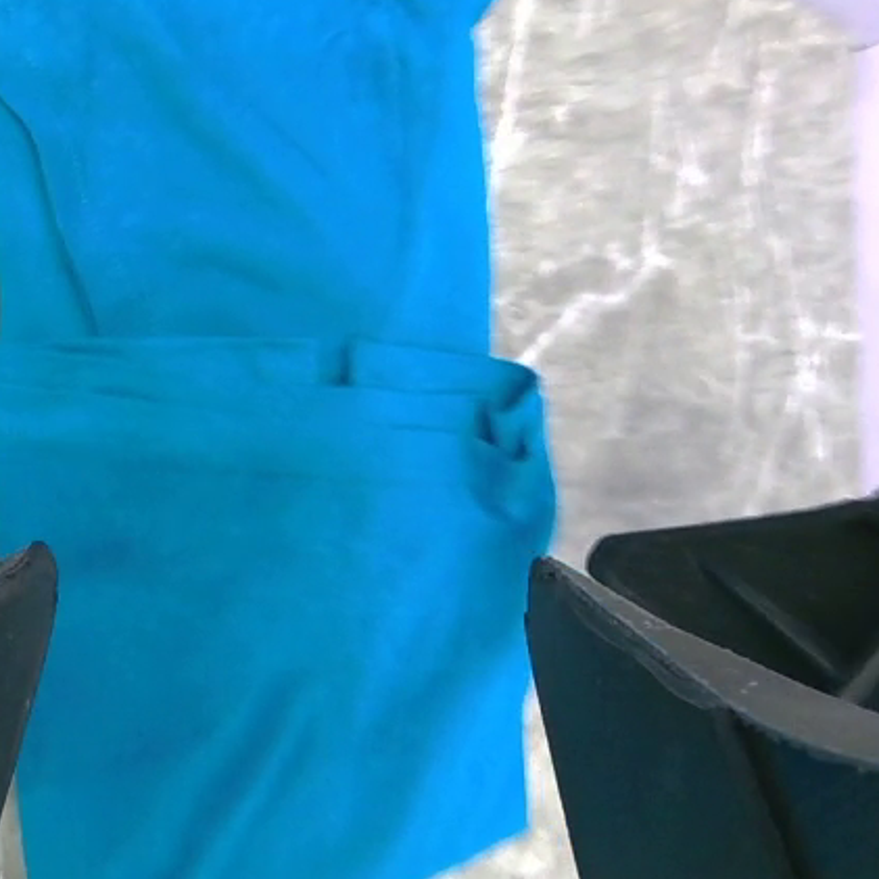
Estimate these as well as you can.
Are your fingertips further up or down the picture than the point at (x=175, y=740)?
up

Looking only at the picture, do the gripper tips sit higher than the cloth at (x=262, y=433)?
no

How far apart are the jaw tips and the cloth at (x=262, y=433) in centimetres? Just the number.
14

